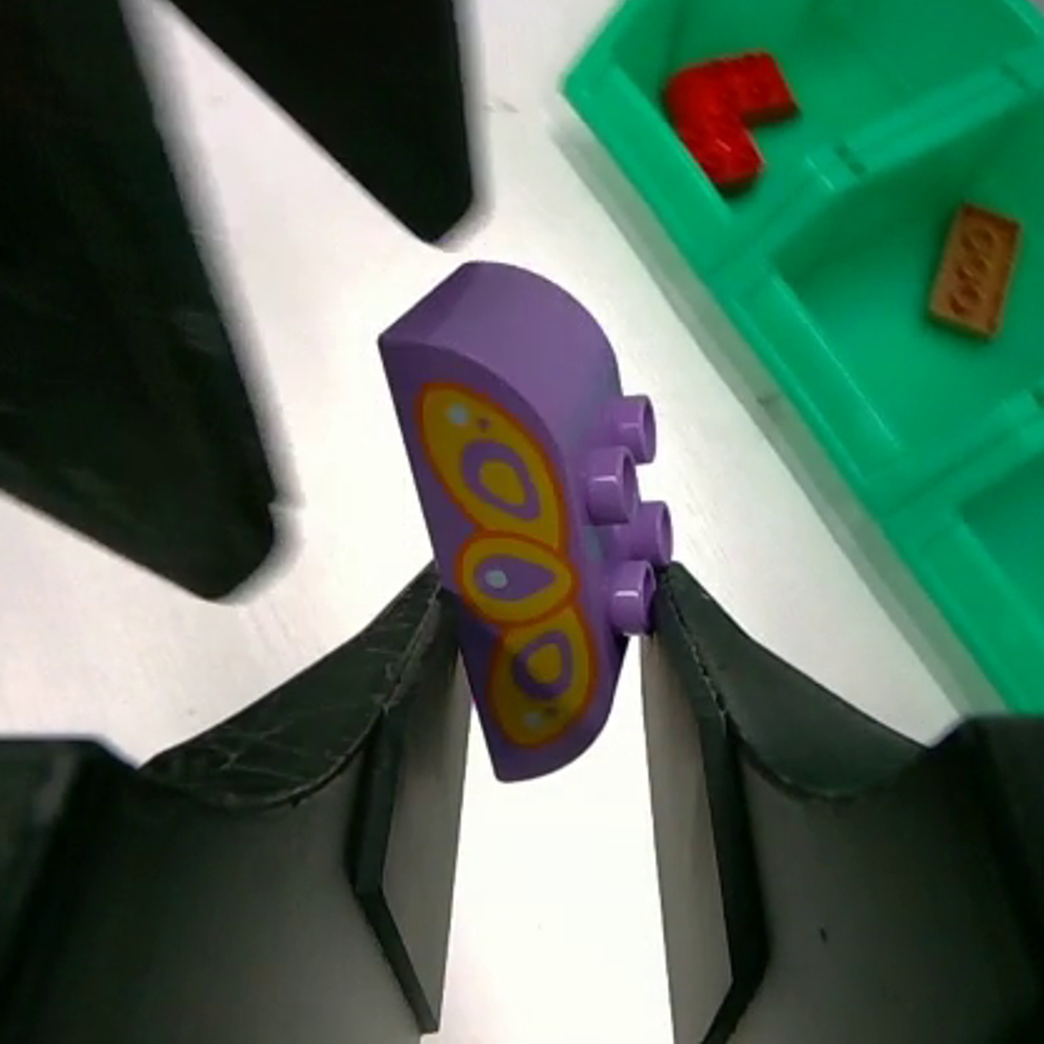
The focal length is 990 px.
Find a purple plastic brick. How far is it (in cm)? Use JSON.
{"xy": [527, 436], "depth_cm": 10.9}
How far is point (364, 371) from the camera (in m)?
0.422
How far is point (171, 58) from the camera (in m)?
0.473
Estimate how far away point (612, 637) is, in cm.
12.4
